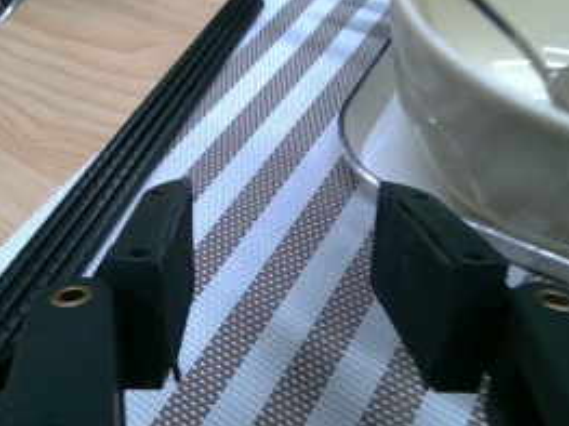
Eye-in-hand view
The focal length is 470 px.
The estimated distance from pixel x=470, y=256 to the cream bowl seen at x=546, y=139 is 38 millimetres.
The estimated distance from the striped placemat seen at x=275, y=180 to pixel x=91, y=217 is 65 millimetres.
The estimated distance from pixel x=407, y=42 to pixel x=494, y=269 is 63 millimetres.
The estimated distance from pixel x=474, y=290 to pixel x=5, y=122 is 196 millimetres.
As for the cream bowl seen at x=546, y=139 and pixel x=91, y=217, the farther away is pixel x=91, y=217.
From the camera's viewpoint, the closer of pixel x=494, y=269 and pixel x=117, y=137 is pixel x=494, y=269.
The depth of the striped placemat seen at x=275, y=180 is 168 millimetres.
